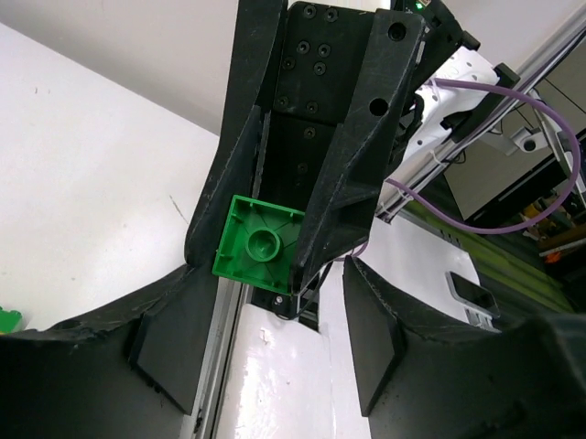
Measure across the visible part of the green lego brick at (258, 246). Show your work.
Real size ≈ 3.1 cm
Edges: (249, 284), (270, 204)
Apparent size = √((270 - 249)² + (284 - 204)²) = 83 px
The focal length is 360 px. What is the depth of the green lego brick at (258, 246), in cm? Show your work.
Depth = focal length · real size / apparent size = 360 · 3.1 / 83 = 13.4 cm
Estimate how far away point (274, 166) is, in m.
0.183
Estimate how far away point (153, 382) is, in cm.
8.4
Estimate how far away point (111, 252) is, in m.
0.445
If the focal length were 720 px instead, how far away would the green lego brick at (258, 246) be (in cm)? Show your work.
Depth = focal length · real size / apparent size = 720 · 3.1 / 83 = 26.9 cm
